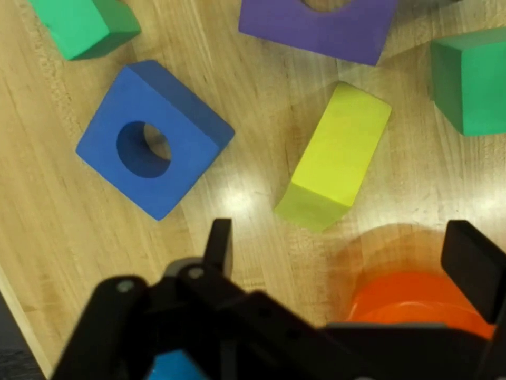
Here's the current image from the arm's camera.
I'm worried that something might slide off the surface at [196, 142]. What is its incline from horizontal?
Approx. 2°

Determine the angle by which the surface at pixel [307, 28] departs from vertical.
Approx. 89°

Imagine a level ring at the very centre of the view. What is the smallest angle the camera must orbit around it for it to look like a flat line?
Approx. 63°

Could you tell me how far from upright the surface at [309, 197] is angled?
Approx. 46°

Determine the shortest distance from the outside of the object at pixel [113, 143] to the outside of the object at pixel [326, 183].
Approx. 1.8 inches

